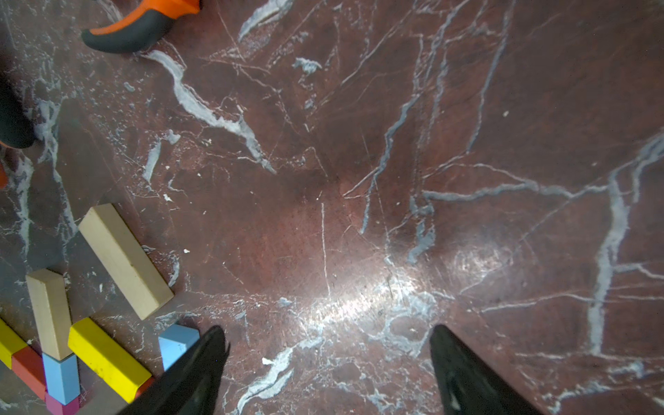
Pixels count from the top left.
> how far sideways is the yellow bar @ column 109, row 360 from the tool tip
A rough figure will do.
0.21 meters left.
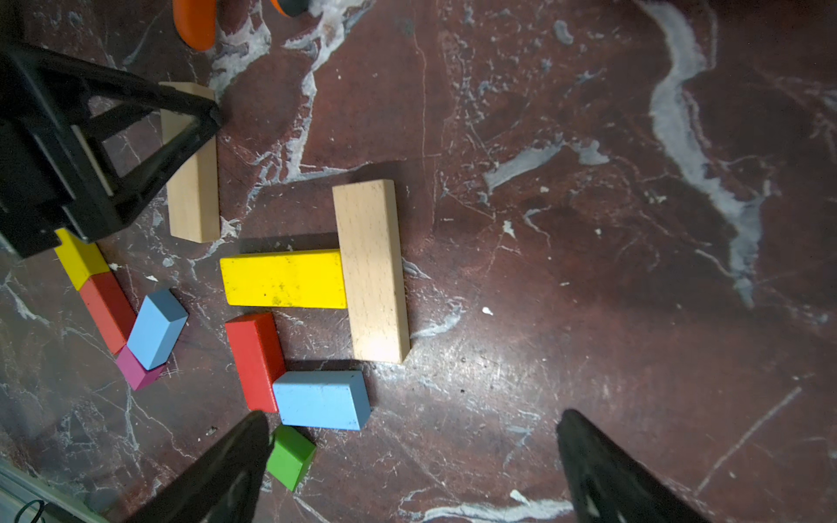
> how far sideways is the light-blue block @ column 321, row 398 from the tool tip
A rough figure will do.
0.06 meters left.
